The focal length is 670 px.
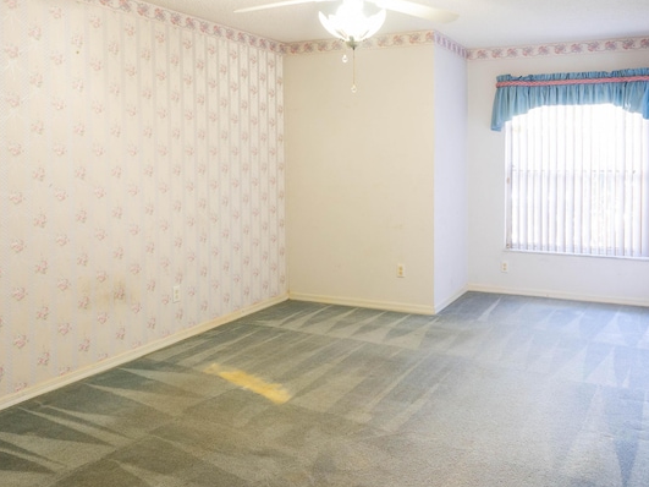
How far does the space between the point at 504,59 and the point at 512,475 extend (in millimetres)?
4694

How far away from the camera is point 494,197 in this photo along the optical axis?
22.1ft

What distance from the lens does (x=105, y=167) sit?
4458mm

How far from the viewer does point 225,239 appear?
5663mm

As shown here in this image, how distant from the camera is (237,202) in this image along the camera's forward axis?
19.0 ft

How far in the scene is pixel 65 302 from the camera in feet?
13.7

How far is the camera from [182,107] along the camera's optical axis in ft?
16.8

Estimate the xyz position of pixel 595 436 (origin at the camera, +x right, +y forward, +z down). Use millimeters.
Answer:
(1342, 3294, 952)

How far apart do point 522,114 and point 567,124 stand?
430 millimetres

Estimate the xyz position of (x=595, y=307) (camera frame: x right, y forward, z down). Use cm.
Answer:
(246, 606, 58)

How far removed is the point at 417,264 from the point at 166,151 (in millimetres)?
2415

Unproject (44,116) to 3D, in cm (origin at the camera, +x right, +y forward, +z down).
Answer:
(-165, 400, -75)

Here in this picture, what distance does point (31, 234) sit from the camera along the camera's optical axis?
394cm

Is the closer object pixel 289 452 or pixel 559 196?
pixel 289 452

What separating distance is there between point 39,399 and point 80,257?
0.90m

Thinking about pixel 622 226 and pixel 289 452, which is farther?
pixel 622 226

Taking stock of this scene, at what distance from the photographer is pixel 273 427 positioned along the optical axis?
3.46 meters

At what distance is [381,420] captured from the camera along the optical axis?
3.55 metres

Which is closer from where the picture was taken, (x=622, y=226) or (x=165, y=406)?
(x=165, y=406)

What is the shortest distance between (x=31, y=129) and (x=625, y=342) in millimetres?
4288

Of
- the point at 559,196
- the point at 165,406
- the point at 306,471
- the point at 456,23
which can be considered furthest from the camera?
the point at 559,196

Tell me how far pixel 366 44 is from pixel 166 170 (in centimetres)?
221

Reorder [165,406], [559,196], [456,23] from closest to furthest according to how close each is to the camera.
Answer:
[165,406], [456,23], [559,196]
